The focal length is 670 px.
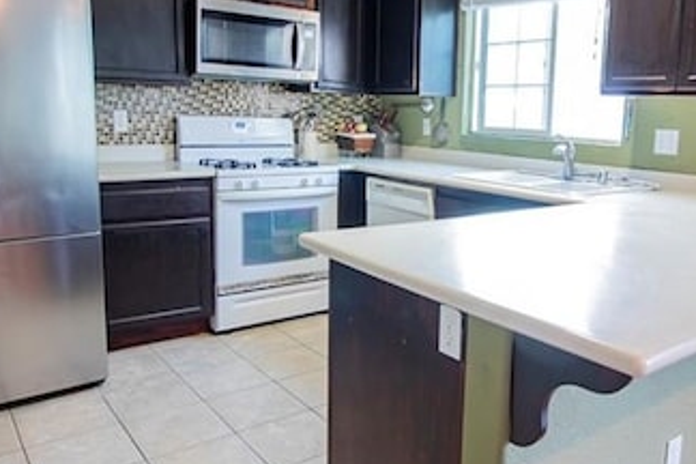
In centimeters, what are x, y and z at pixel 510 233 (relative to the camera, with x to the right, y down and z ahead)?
(46, 0, 183)

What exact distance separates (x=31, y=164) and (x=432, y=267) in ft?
6.60

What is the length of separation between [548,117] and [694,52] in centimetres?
115

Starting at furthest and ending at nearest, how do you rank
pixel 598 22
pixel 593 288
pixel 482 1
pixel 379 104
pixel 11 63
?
pixel 379 104, pixel 482 1, pixel 598 22, pixel 11 63, pixel 593 288

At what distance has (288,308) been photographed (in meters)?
3.89

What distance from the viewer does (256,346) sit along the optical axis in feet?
11.6

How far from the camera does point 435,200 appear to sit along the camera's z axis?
3.39 m

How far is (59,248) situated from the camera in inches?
116

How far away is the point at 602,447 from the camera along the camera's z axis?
1.49m

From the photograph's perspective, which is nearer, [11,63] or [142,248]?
[11,63]

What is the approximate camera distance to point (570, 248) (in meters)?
1.64

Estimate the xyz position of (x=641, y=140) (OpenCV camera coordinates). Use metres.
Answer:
(1.40, -0.43, 3.02)

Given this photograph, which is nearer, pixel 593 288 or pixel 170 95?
pixel 593 288

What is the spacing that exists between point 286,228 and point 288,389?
110cm

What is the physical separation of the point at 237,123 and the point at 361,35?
1000mm

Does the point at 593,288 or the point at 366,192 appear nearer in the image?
the point at 593,288

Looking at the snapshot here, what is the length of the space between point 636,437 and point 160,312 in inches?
100

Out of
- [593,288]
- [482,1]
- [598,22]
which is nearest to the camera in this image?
[593,288]

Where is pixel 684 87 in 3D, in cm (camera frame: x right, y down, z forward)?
(133, -57, 248)

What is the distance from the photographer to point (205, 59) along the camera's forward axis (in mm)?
3700

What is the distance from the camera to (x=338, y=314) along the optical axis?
6.09ft

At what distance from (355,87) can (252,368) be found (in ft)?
6.68

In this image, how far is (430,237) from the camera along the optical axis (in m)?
1.76
